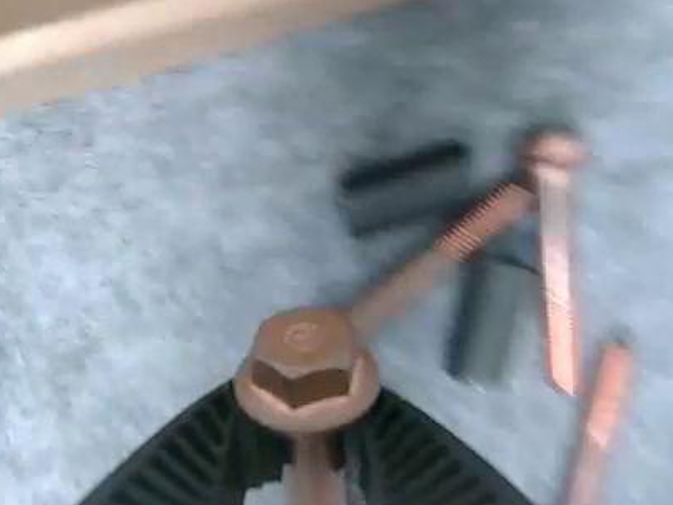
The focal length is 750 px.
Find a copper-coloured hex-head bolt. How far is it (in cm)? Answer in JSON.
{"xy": [555, 153], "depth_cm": 19.4}
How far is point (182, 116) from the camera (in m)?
0.20
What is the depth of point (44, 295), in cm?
20.3
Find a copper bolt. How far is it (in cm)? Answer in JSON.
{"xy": [603, 408], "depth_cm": 21.8}
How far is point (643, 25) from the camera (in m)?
0.20
